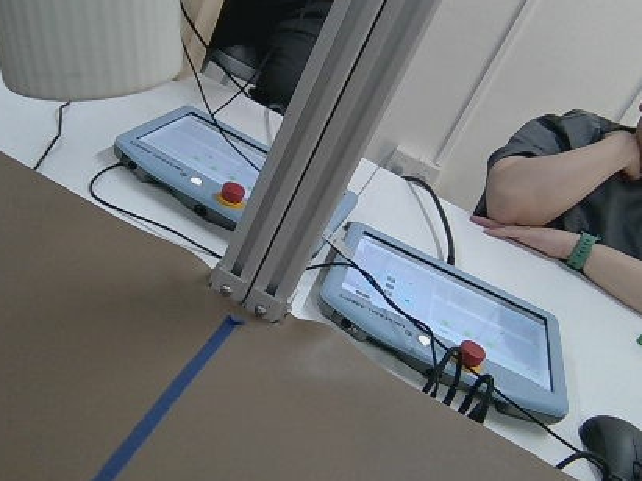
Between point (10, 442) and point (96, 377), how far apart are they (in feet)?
0.255

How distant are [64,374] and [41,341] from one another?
33 millimetres

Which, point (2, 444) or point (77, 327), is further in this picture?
point (77, 327)

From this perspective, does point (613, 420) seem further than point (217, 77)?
No

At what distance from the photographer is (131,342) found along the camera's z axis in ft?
1.659

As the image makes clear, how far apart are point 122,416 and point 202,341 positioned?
0.338 feet

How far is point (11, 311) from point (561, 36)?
2.095 metres

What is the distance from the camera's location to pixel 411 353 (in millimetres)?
789

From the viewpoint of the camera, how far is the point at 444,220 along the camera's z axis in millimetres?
1125

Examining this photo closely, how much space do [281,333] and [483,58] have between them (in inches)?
75.65

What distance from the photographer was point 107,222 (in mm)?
611

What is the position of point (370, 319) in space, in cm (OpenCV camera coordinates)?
(5.5, 8.7, 80.5)

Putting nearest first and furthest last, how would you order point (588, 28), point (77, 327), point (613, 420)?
point (77, 327) < point (613, 420) < point (588, 28)

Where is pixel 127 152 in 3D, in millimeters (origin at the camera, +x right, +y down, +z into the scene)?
(-242, -111, 887)

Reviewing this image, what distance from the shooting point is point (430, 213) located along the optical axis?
3.875 ft

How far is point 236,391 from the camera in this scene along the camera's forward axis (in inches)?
20.09

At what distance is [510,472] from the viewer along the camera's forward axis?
564 millimetres

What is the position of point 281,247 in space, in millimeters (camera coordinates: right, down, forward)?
(-30, 5, 558)

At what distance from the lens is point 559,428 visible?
0.832 m

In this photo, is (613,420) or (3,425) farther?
(613,420)

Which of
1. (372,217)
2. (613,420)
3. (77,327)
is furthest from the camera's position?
(372,217)

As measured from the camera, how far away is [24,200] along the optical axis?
0.588 m

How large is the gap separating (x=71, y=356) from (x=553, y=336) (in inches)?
25.59
